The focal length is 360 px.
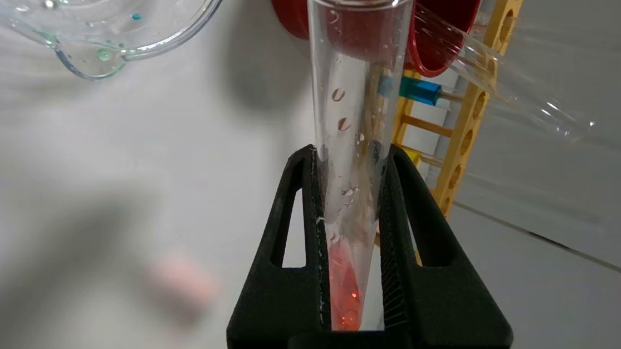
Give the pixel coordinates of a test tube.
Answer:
(355, 128)

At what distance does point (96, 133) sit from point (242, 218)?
11.2 cm

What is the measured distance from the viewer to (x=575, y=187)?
1.332ft

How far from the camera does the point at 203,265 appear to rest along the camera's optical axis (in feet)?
0.758

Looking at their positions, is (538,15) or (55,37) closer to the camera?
(55,37)

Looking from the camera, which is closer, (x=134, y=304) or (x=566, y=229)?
(x=134, y=304)

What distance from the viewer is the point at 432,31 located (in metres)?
0.190

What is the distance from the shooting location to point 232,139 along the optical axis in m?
0.213

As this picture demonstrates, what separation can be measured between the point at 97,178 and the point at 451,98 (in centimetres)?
27.6

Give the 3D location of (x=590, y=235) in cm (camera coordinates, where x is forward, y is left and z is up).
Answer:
(40.2, -31.7, -6.9)

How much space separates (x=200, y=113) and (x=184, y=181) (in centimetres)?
3.8

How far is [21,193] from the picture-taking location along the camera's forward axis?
140 mm

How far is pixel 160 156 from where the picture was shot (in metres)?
0.180

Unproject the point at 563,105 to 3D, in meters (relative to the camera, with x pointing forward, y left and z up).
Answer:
(0.404, -0.289, 0.079)

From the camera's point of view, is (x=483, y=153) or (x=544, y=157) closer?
(x=544, y=157)

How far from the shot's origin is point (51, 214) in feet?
0.496

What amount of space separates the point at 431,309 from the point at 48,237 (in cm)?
15.5

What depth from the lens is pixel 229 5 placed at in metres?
0.179
